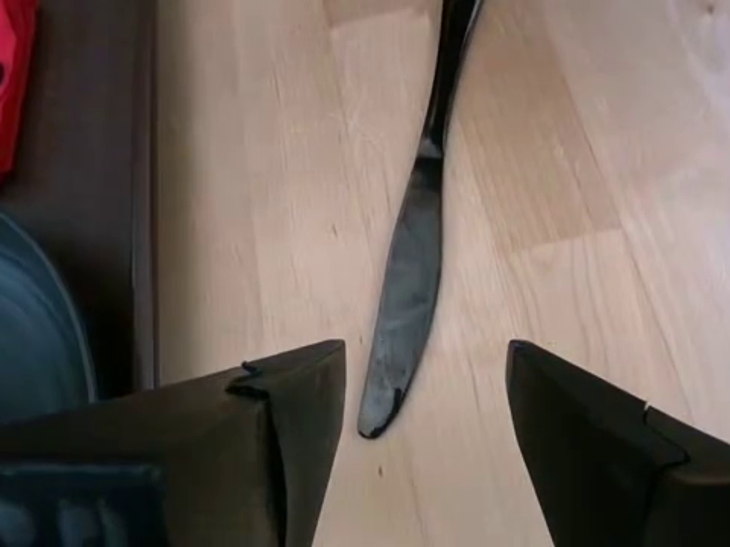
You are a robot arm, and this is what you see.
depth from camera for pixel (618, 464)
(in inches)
2.5
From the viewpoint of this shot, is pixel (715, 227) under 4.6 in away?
nope
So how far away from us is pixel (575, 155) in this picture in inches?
7.6
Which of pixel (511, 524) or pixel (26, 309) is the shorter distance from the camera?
pixel (511, 524)
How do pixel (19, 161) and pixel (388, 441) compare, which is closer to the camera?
pixel (388, 441)
